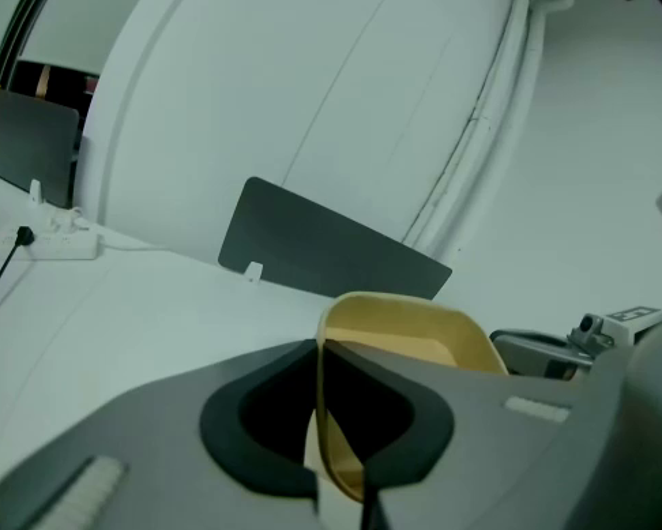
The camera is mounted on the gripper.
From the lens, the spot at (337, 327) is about 16.4cm away.
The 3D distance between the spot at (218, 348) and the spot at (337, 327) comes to 26.2cm.
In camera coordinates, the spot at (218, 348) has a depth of 31.5cm.
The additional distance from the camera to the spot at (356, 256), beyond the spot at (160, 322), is 29.8cm.
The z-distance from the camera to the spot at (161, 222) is 44.8cm.
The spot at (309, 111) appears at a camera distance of 43.9cm.
